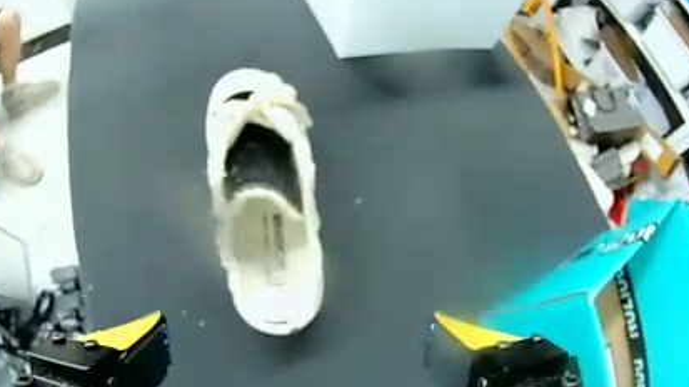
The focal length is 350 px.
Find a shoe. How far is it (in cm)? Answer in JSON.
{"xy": [262, 212], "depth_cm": 30.7}
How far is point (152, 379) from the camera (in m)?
0.088
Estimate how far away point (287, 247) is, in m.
0.303
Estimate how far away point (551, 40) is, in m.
1.500
